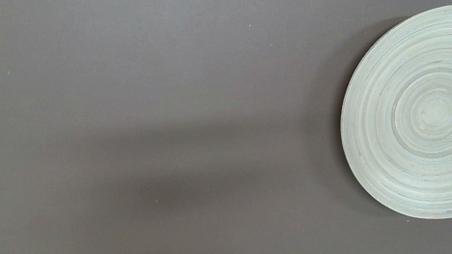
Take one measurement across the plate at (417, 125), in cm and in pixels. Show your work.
True size ≈ 28.6 cm
Opposite edges: (418, 14), (418, 216)
Size in pixels = 216 - 14 = 202 px
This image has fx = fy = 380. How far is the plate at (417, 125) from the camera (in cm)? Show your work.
Distance = focal length * true size / size in pixels = 380 * 28.6 / 202 = 53.8 cm
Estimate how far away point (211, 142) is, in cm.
54.5
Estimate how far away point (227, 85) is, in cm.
52.9
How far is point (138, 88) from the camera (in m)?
0.527
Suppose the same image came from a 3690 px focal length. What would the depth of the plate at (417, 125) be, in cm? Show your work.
Distance = focal length * true size / size in pixels = 3690 * 28.6 / 202 = 522.4 cm
